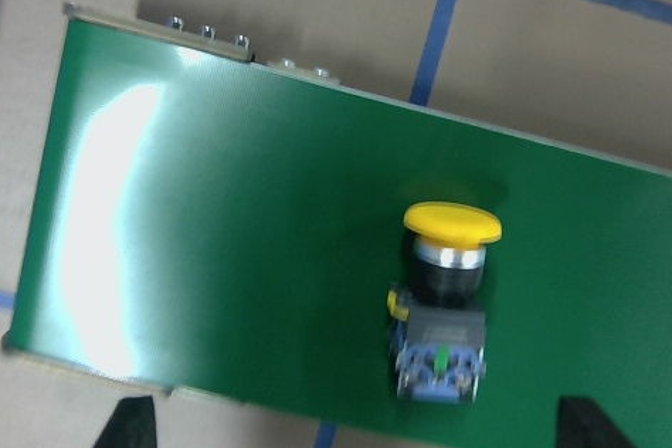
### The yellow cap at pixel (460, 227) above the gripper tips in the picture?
yes

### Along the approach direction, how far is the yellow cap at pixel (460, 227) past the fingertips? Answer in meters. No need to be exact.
0.12

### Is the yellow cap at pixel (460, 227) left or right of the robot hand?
right

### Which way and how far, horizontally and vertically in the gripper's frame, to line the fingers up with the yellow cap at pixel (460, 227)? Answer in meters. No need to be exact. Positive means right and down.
0.05, -0.02

